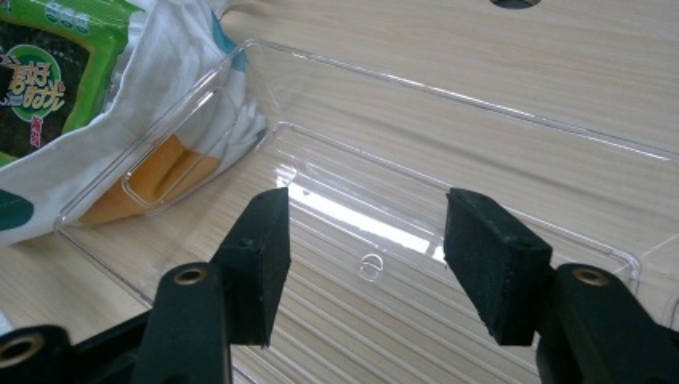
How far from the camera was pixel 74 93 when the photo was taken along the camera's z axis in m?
0.228

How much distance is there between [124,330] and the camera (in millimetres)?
65

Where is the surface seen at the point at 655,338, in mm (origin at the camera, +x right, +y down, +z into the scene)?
(50, 23, 54)

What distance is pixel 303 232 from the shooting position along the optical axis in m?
0.230

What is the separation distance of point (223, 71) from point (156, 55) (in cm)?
4.4

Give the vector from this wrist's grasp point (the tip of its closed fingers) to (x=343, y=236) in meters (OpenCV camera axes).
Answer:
(-0.006, 0.020, 0.112)

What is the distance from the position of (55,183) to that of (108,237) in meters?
0.075

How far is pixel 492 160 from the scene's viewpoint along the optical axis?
23.8 centimetres

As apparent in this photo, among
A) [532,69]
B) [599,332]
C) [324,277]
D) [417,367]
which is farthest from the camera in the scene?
[532,69]

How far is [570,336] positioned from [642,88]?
28.1 cm

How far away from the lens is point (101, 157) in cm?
18.5

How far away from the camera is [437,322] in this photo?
7.42 inches

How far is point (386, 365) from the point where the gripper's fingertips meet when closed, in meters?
0.108

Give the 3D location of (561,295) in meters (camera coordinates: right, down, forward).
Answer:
(0.043, 0.020, 0.066)

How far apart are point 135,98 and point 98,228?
13.1 centimetres

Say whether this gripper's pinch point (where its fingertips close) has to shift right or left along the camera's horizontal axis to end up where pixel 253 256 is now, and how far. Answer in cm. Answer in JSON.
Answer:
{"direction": "left", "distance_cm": 2.7}

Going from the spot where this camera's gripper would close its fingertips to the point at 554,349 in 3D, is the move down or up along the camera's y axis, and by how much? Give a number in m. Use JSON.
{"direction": "down", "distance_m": 0.023}

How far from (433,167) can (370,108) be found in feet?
0.247

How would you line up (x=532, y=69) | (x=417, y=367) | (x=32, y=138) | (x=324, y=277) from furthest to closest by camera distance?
1. (x=532, y=69)
2. (x=32, y=138)
3. (x=324, y=277)
4. (x=417, y=367)

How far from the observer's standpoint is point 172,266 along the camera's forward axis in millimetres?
232

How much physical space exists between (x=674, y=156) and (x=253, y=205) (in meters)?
0.268

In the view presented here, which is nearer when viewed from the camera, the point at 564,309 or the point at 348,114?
the point at 564,309

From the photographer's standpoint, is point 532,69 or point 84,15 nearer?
point 84,15

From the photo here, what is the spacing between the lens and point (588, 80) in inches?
10.31

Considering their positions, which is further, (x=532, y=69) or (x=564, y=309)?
(x=532, y=69)

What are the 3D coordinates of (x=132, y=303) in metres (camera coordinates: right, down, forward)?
(-0.133, 0.071, 0.223)

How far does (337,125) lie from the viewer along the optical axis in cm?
27.6
